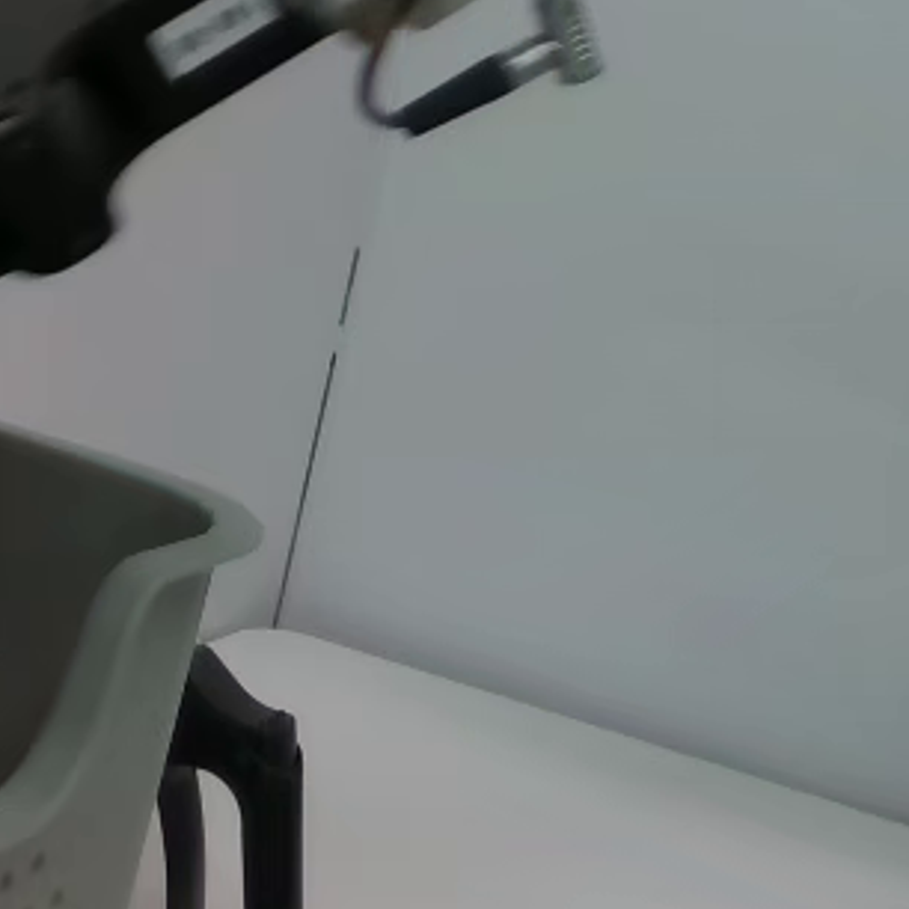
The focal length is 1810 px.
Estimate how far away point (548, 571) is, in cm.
97.1
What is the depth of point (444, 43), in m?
0.979
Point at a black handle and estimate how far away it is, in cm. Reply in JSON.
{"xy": [227, 735], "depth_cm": 49.7}
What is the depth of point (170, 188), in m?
0.792
